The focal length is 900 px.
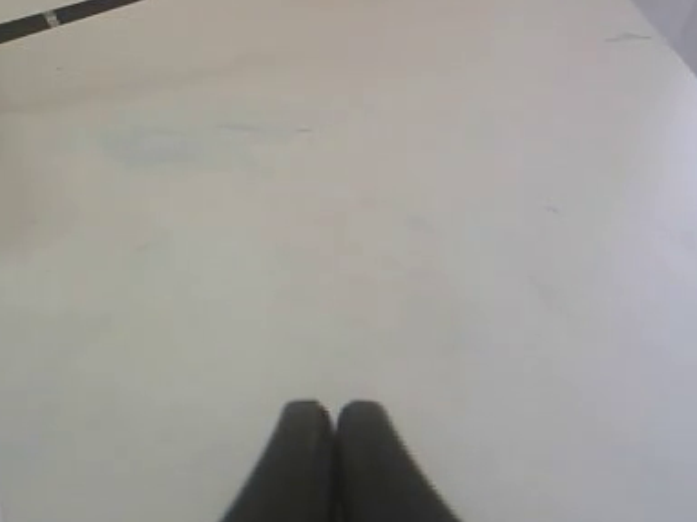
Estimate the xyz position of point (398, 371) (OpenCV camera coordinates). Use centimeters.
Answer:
(1.9, 4.1, 34.0)

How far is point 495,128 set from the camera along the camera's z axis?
1.592 feet

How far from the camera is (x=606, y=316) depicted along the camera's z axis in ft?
1.206

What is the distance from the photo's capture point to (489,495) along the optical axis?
0.297 m

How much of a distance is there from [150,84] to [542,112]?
22.4 cm

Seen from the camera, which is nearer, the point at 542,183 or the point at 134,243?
the point at 134,243

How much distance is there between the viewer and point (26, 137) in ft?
1.530

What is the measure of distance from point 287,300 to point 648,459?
0.485 ft

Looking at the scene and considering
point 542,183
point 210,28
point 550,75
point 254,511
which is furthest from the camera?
point 210,28

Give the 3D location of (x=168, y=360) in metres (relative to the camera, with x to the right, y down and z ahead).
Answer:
(-0.068, 0.038, 0.340)

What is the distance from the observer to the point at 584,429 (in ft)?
1.053

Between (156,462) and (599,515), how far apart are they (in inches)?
5.71

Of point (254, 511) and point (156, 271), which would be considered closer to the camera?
point (254, 511)

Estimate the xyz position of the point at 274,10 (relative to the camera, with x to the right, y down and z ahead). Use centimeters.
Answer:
(-5.0, -17.0, 60.4)

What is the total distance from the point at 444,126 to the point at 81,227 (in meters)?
0.200

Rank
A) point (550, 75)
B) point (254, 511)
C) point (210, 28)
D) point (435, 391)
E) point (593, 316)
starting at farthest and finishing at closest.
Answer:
point (210, 28) → point (550, 75) → point (593, 316) → point (435, 391) → point (254, 511)

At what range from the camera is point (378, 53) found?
0.554 m

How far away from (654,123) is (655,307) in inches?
6.24

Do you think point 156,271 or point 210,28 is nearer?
point 156,271

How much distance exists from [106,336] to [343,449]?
0.262 metres

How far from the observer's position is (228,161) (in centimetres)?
45.2

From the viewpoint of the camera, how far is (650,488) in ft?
0.992

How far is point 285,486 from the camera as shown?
9.4 centimetres
